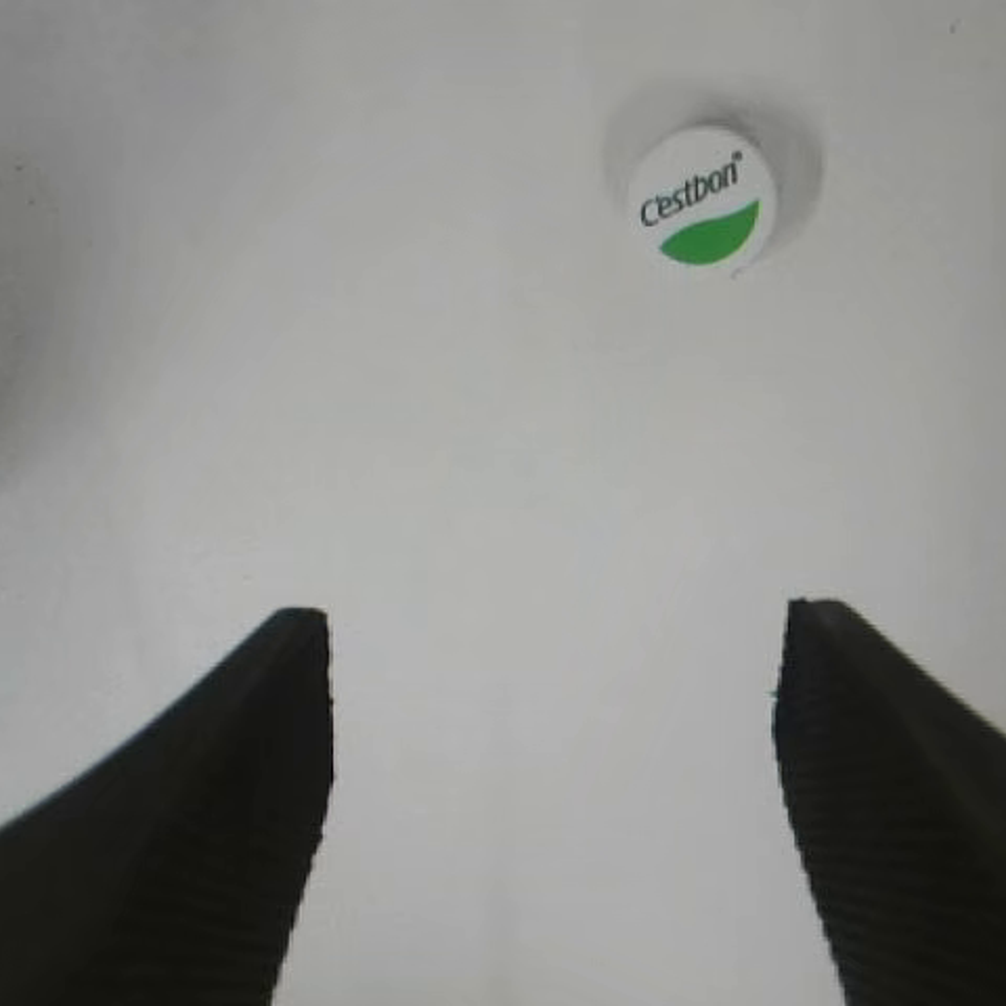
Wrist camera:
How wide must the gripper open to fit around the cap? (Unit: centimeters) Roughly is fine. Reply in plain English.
A grasp on the cap requires a jaw opening of about 3 centimetres.

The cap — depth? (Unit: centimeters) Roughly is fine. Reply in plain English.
The range from the camera to the cap is 21 centimetres.

